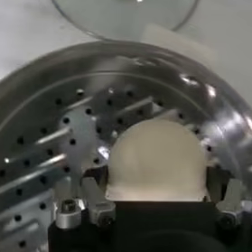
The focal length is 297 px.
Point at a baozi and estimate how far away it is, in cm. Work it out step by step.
Pixel: (154, 162)
Edge pixels: (109, 159), (207, 159)
Size in the image = 207 - 109 = 98 px
Real size ≈ 7.5 cm
Depth = focal length * real size / size in the image = 297 * 7.5 / 98 = 22.7 cm
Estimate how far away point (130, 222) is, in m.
0.149
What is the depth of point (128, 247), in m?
0.131
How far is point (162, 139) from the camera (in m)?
0.223
